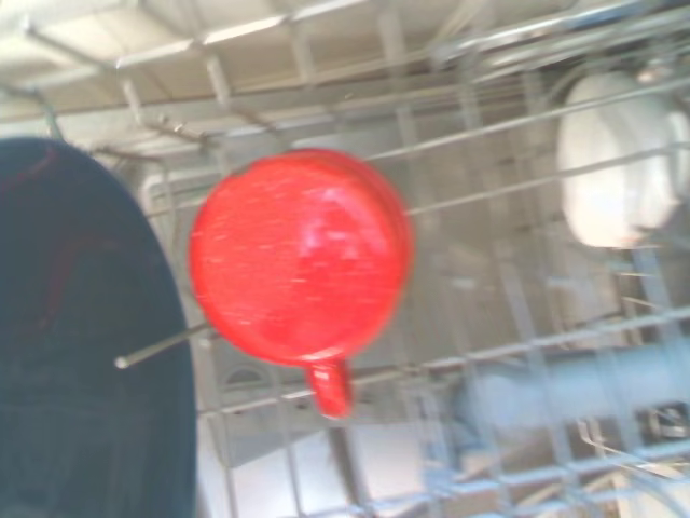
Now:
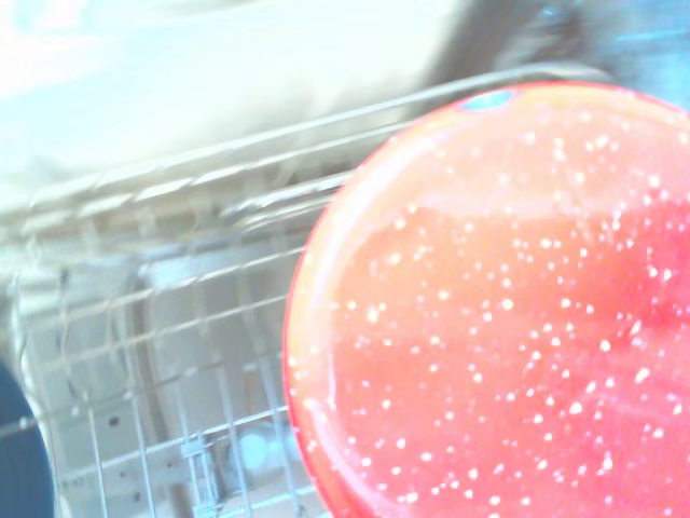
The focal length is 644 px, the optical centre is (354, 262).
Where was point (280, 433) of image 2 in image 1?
[540, 376]
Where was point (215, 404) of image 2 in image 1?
[444, 322]
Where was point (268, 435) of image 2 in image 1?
[522, 377]
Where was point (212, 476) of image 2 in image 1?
[436, 423]
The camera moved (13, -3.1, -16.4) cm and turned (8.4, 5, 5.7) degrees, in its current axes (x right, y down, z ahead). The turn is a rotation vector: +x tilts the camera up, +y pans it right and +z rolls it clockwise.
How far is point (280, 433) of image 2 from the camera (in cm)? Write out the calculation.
Same point in image 1: (540, 376)
Lens distortion: small
Without the rotation = (540, 376) rotated by (-8.4, -5, -5.7) degrees = (501, 456)
Parallax in x = 501 - 280 = 221 px
Pixels from centre = 501 - 354 = 147 px
Depth = (focal length * move right - pixels from centre * move ahead) / parallax = (644 * 13 - 147 * (-16.4)) / 221 = (8372 - (-2410.8)) / 221 = 10782.8 / 221 = 48.8 cm
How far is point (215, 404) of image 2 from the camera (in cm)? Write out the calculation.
Same point in image 1: (444, 322)
Lens distortion: small
Without the rotation = (444, 322) rotated by (-8.4, -5, -5.7) degrees = (399, 412)
Parallax in x = 399 - 215 = 184 px
Pixels from centre = 399 - 354 = 45 px
Depth = (focal length * move right - pixels from centre * move ahead) / parallax = (644 * 13 - 45 * (-16.4)) / 184 = (8372 - (-738)) / 184 = 9110 / 184 = 49.5 cm
